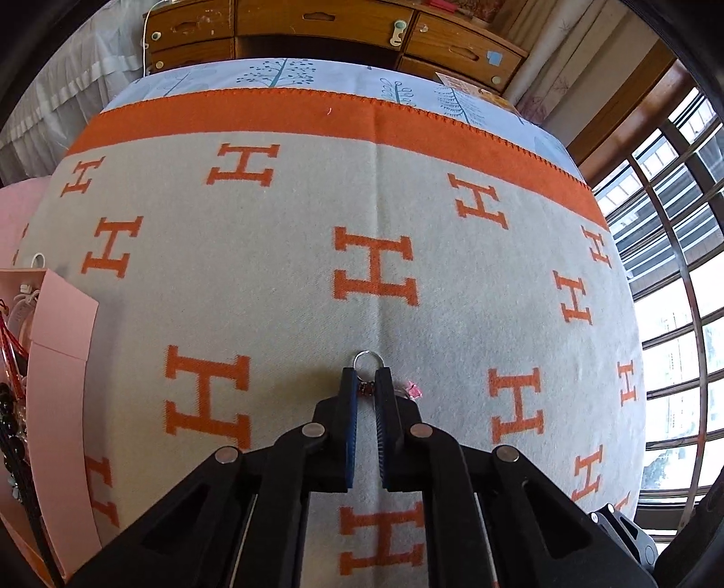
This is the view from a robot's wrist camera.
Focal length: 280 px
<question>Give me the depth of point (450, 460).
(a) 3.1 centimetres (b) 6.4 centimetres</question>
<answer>(b) 6.4 centimetres</answer>
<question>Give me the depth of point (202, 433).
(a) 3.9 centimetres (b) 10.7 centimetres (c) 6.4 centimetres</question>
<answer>(b) 10.7 centimetres</answer>
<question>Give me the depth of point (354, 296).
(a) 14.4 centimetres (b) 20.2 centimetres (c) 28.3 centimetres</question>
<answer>(a) 14.4 centimetres</answer>
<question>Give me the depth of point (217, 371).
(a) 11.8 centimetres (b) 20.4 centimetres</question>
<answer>(a) 11.8 centimetres</answer>
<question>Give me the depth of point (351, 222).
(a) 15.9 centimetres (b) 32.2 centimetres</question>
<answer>(a) 15.9 centimetres</answer>
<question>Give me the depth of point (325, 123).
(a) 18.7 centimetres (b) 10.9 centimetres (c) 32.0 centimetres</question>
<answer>(a) 18.7 centimetres</answer>
